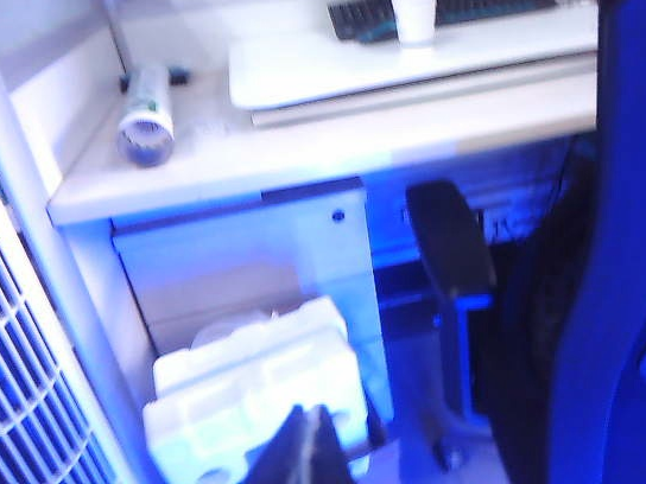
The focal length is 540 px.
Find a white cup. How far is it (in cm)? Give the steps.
Location: (415, 0)
Edges: (394, 14), (435, 14)
Apparent size = 435 − 394 = 41 px
Actual size ≈ 6.7 cm
Distance from the camera = focal length × actual size ÷ apparent size = 540 × 6.7 ÷ 41 = 88.2 cm
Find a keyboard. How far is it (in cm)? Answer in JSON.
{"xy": [363, 20], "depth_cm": 104.7}
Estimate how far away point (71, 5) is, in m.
0.94
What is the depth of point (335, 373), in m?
0.69
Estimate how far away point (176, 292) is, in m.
0.89
